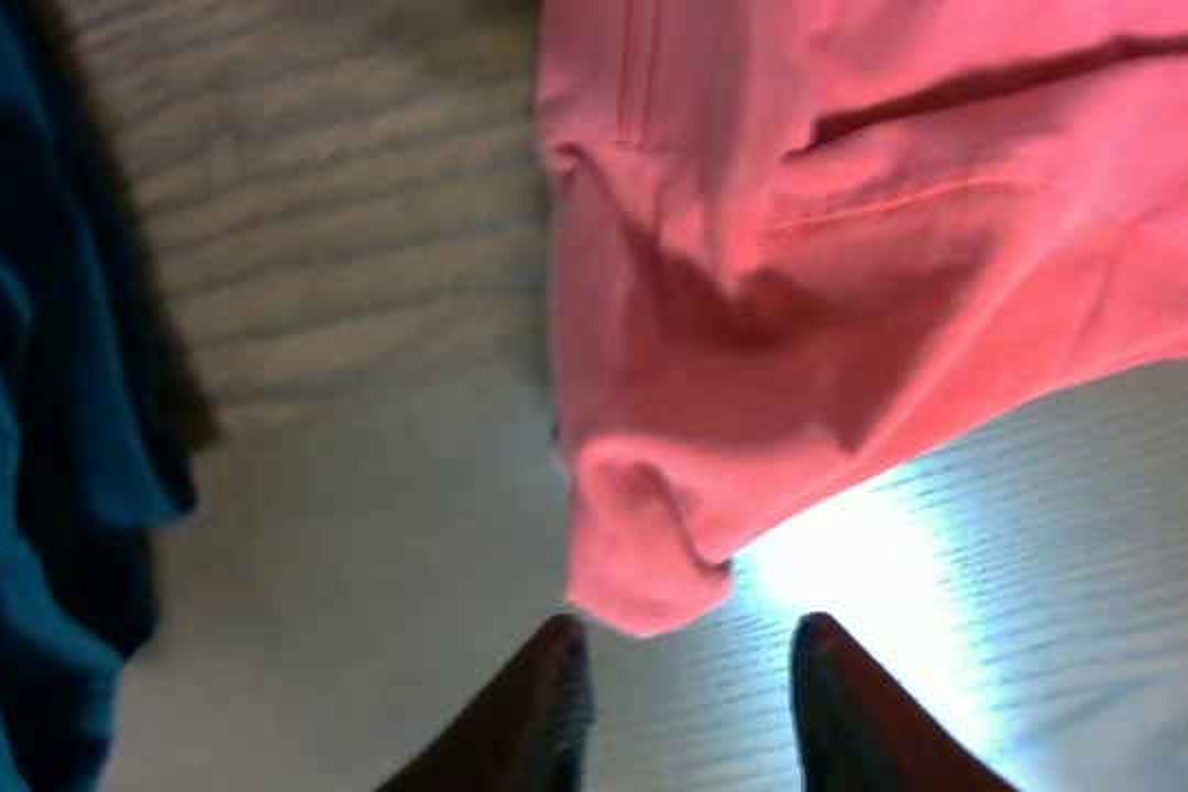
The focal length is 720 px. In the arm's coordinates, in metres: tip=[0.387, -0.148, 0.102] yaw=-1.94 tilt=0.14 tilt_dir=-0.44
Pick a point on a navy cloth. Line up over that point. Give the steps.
Navy cloth: at (86, 482)
Where the gripper would land: (685, 432)
Offset right in the image ≈ -0.150 m
Offset up in the image ≈ -0.015 m
Image right, in the arm's axes = (cos(yaw), sin(yaw)) = (cos(-1.94), sin(-1.94)) = (-0.361, -0.933)
Image up, in the arm's axes = (-sin(yaw), cos(yaw)) = (0.933, -0.361)
Move = offset right * image right + offset up * image up = -0.150 * (-0.361, -0.933) + (-0.015) * (0.933, -0.361) = (0.040, 0.145) m
Goal = tip + move = (0.387, -0.148) + (0.040, 0.145) = (0.427, -0.003) m
Length of the move = sqrt(0.040^2 + 0.145^2) = 0.150 m
Lined up before moving (within 0.02 m)? 0.150 >= 0.02, so no
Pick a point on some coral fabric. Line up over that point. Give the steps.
Coral fabric: at (933, 207)
Where the gripper would land: (685, 432)
Offset right in the image ≈ 0.058 m
Offset up in the image ≈ 0.053 m
Image right, in the arm's axes = (cos(yaw), sin(yaw)) = (cos(-1.94), sin(-1.94)) = (-0.361, -0.933)
Image up, in the arm's axes = (-sin(yaw), cos(yaw)) = (0.933, -0.361)
Move = offset right * image right + offset up * image up = 0.058 * (-0.361, -0.933) + 0.053 * (0.933, -0.361) = (0.029, -0.073) m
Goal = tip + move = (0.387, -0.148) + (0.029, -0.073) = (0.416, -0.221) m
Length of the move = sqrt(0.029^2 + (-0.073)^2) = 0.079 m
Lined up before moving (within 0.02 m)? 0.079 >= 0.02, so no
